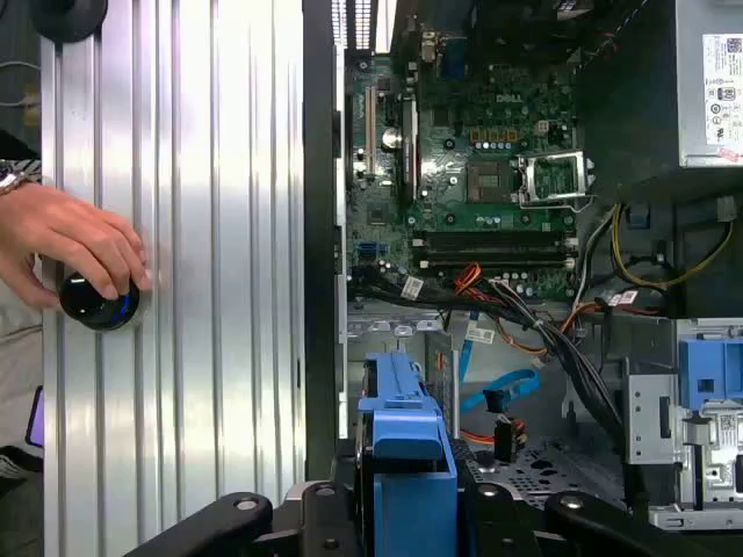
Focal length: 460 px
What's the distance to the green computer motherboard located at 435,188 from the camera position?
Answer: Approx. 45.5cm.
